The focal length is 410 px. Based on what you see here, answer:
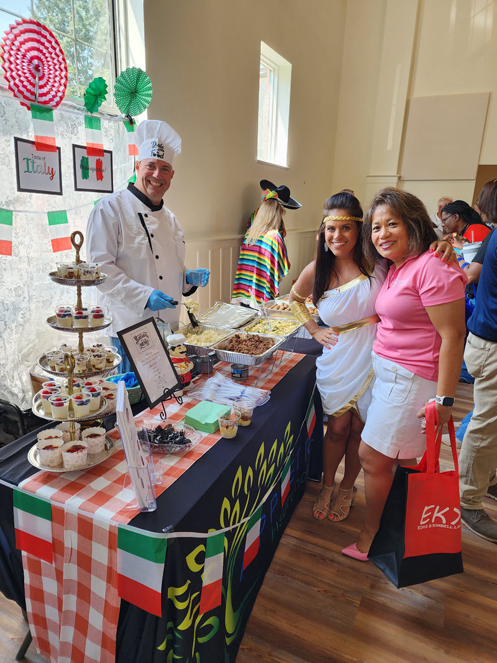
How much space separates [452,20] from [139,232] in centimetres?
607

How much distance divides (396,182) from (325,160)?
1.11 metres

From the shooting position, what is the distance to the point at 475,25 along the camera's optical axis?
5434 mm

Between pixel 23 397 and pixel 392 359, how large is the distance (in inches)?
70.9

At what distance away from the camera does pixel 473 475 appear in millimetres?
2088

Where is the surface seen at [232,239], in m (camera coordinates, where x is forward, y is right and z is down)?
(3.78, -0.15, -0.84)

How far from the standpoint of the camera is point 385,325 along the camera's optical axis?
156 centimetres

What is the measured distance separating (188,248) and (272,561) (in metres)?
2.19

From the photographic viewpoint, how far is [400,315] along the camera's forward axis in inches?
57.0

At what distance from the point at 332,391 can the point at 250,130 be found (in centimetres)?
297

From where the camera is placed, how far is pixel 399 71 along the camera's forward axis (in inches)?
230

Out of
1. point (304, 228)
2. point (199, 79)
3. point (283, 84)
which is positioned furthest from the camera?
point (304, 228)

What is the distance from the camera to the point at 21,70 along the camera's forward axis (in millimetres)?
1720

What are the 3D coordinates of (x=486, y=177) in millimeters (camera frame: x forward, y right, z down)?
(5988, 3458, -2242)

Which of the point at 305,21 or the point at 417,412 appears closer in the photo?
the point at 417,412

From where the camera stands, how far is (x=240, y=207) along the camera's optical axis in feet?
12.9

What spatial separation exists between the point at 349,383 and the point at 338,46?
5982mm

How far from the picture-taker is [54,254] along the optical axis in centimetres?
216

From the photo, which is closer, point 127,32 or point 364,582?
point 364,582

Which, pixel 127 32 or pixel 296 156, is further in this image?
pixel 296 156

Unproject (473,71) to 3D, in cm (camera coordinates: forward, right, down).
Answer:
(555, 303, -351)

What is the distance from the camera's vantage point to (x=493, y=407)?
6.48 feet

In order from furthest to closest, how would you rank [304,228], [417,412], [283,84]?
1. [304,228]
2. [283,84]
3. [417,412]
